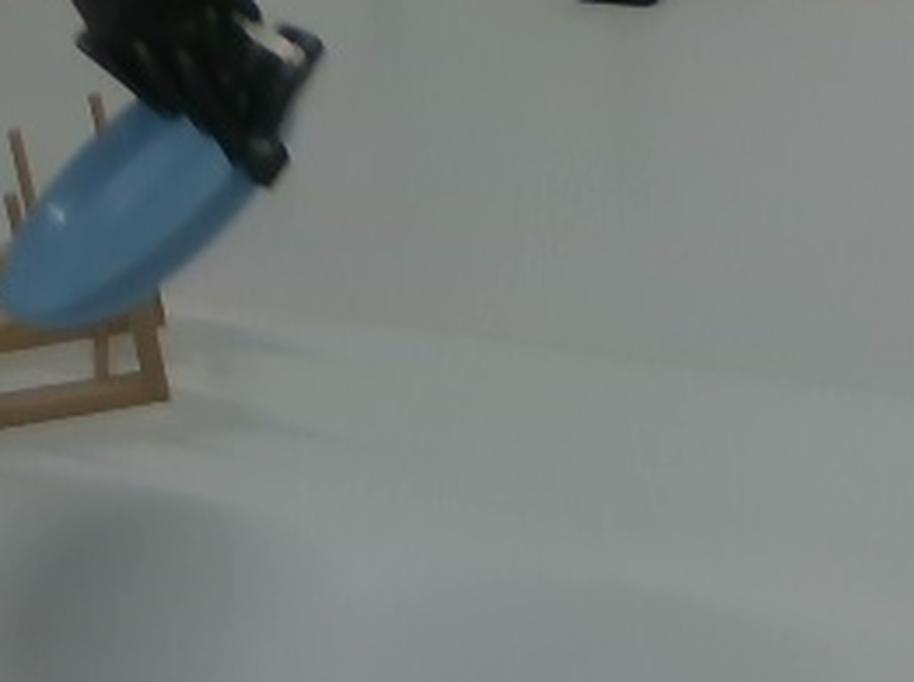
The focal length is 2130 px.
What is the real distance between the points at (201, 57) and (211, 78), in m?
0.01
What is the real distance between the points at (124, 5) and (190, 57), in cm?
4.8
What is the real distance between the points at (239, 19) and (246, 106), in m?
0.06
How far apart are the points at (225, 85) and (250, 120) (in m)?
0.02
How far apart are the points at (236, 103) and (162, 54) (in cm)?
4.0
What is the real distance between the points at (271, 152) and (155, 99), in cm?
5.8
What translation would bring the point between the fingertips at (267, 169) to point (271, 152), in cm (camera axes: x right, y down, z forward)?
0.2, -0.5, -2.6
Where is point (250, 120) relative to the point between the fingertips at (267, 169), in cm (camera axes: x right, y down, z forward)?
-0.7, -1.6, -4.8
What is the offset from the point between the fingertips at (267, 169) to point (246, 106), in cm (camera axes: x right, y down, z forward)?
-0.8, -2.3, -4.6
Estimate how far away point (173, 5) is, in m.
0.88
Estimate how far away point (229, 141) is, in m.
0.98
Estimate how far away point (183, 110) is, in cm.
98.1
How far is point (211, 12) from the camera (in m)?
0.89
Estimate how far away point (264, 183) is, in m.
1.00
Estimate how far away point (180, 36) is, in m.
0.92
